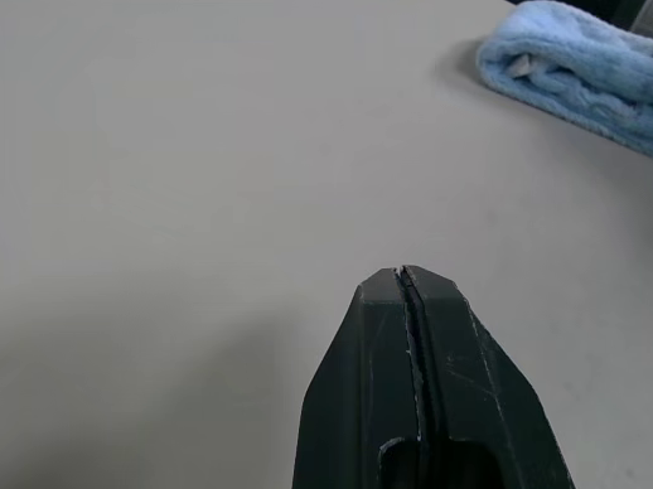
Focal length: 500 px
**How far back from the lens is point (523, 257)?**
8.5 in

**Say the depth of the towel at (605, 69).**
12.5 in

**What is the distance between the camera and point (598, 74)?**
12.6 in

**Say which is more distant from the camera: point (511, 53) or point (633, 453).**
point (511, 53)

**What is the depth value of point (427, 387)?**
2.5 in

**Is point (338, 343) set back farther from the camera than point (590, 38)?**
no

**Taking depth into account, what's the distance between the towel at (605, 69) and point (511, 53)?**
2.5 in

**How far is it from point (523, 257) over to point (338, 343)?**
6.6 in

